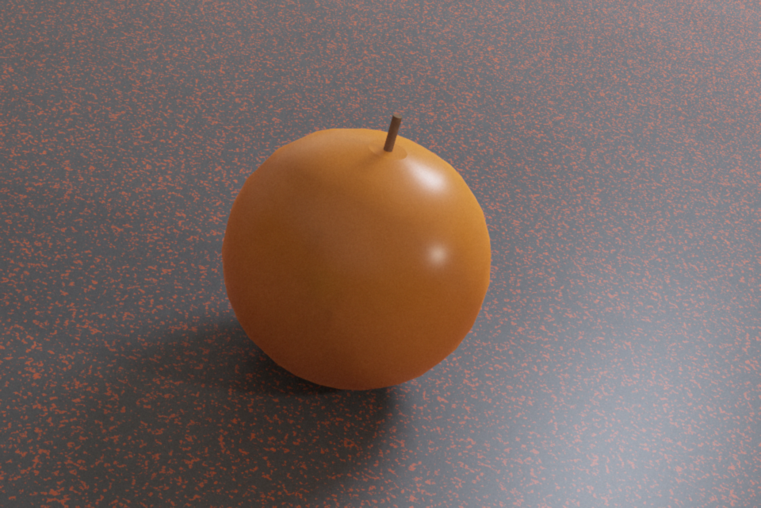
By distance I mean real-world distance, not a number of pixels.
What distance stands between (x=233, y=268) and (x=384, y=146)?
52 mm

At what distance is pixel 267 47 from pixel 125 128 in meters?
0.118

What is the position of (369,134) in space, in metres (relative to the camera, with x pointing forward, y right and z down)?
(0.339, -0.003, -0.033)

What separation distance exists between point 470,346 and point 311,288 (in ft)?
0.296

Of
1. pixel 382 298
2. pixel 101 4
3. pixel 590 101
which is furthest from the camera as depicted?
pixel 590 101

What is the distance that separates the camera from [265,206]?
323 mm

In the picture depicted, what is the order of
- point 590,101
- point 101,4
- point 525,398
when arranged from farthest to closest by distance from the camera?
point 590,101, point 101,4, point 525,398

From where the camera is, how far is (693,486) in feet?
1.171

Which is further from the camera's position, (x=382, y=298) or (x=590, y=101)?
(x=590, y=101)

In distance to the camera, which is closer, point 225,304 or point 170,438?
point 170,438

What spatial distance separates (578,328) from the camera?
0.416 m

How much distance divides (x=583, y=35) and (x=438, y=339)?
395 mm

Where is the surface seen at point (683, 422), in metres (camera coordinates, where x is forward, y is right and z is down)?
(0.383, 0.093, 0.052)

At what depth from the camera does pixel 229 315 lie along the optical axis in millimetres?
370

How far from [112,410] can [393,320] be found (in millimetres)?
76

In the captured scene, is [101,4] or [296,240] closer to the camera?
[296,240]

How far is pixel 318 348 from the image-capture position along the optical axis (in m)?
0.321

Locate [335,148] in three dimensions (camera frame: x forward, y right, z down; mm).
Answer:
(329, -12, -28)

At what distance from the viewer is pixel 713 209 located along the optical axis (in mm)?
527

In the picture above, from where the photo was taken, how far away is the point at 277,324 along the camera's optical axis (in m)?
0.322

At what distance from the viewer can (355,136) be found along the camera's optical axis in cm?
33.7

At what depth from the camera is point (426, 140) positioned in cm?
51.3

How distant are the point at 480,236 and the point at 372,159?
0.119 ft
